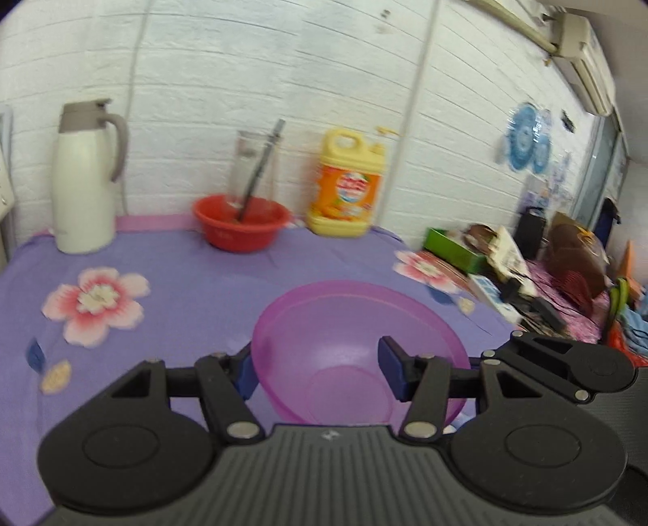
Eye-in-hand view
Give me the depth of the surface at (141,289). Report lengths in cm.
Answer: 35.5 centimetres
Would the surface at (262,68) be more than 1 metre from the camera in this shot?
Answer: No
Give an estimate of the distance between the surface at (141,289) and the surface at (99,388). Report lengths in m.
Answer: 0.175 metres
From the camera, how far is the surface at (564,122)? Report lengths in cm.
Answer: 111.3 centimetres
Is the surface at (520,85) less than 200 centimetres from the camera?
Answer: Yes
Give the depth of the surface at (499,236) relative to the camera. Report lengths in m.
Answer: 0.913 metres
